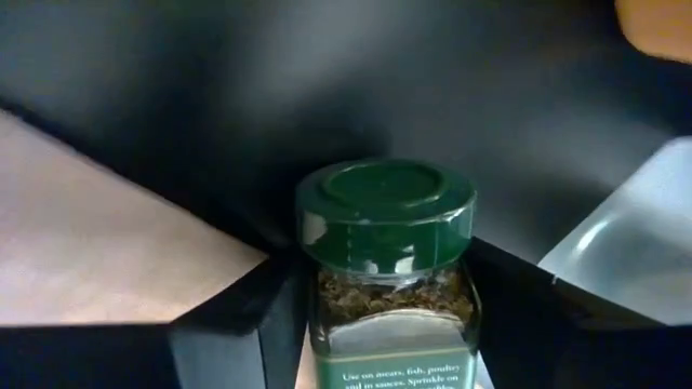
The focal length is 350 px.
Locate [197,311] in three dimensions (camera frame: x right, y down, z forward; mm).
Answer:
(-27, 21, 63)

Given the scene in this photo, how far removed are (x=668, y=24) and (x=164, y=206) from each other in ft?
0.500

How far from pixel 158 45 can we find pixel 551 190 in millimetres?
157

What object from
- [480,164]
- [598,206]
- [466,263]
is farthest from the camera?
[598,206]

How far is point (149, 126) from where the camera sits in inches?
3.51

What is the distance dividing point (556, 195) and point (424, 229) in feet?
0.375

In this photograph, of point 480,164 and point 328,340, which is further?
point 480,164

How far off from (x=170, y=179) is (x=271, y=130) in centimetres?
3.1

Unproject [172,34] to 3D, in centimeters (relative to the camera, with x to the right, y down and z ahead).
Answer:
(-4.2, -3.9, 8.4)

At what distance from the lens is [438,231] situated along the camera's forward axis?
0.076m

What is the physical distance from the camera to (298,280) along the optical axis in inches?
3.36

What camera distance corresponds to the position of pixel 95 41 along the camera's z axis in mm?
79

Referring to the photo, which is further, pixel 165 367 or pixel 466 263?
pixel 466 263

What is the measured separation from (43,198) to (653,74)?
222 mm

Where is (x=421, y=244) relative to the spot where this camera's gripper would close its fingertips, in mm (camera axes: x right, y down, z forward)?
(5, -8, -34)

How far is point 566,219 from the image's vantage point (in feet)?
0.548

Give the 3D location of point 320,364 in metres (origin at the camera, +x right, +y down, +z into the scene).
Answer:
(-0.006, 0.041, 0.084)

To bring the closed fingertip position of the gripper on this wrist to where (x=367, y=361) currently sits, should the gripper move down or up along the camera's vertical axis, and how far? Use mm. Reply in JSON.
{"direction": "down", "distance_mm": 20}

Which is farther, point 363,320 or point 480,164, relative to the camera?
point 480,164

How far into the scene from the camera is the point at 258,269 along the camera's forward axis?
0.267 feet

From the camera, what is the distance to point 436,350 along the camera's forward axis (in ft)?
0.268

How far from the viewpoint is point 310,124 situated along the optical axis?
105mm

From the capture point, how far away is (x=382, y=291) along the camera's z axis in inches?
3.16

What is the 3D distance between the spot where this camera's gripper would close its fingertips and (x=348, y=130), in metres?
0.040

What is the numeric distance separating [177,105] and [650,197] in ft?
0.633

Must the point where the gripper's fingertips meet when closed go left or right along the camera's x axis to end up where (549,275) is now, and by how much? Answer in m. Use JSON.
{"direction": "right", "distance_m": 0.034}

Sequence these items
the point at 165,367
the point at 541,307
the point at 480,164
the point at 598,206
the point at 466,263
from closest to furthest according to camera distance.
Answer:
the point at 165,367 < the point at 541,307 < the point at 466,263 < the point at 480,164 < the point at 598,206
